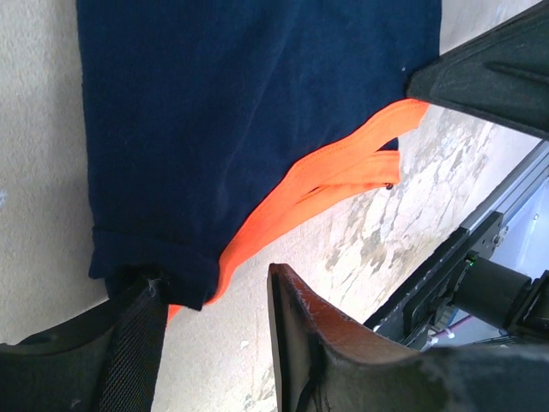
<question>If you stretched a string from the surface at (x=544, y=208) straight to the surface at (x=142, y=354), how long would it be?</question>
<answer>Best guess: 70.4 cm.</answer>
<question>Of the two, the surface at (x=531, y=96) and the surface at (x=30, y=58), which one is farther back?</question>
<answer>Looks like the surface at (x=531, y=96).</answer>
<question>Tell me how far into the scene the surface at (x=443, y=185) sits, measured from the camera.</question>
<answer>The surface at (x=443, y=185) sits about 33.8 cm away.</answer>
